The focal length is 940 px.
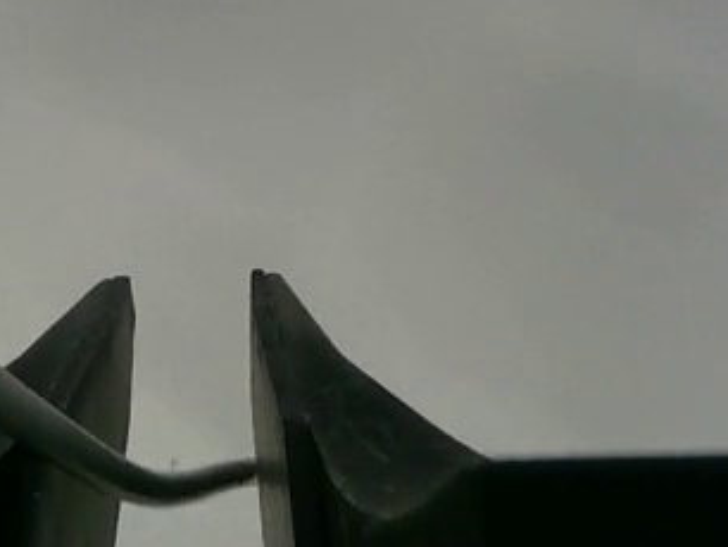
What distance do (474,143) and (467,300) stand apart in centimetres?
6.0

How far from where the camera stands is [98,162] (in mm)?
423

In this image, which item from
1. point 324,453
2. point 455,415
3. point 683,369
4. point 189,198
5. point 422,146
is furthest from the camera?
point 189,198

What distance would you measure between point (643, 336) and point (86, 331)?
0.725ft

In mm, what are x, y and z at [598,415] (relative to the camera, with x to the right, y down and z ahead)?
(68, 41, 298)

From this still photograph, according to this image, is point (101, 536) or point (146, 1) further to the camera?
point (146, 1)

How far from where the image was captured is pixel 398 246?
34.5 cm

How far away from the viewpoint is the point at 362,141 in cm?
36.7

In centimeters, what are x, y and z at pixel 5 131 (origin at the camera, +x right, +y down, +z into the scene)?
(-18.3, -7.2, 45.8)

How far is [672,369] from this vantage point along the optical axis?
294 mm

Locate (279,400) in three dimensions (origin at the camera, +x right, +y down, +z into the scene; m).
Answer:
(-0.009, 0.013, 0.096)

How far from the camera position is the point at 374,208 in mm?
355

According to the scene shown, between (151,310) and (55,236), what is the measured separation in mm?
73

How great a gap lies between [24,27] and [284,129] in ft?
0.64

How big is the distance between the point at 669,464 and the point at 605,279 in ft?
0.93

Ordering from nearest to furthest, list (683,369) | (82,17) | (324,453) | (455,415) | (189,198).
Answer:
(324,453) < (683,369) < (455,415) < (189,198) < (82,17)

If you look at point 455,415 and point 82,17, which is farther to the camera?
point 82,17

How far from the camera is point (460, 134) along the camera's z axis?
0.35m

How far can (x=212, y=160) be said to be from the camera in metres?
0.40

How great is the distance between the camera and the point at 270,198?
37.6 cm

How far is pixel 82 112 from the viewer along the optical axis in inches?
17.33

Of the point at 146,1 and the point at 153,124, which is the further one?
the point at 146,1

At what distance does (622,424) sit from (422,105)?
13.7 cm
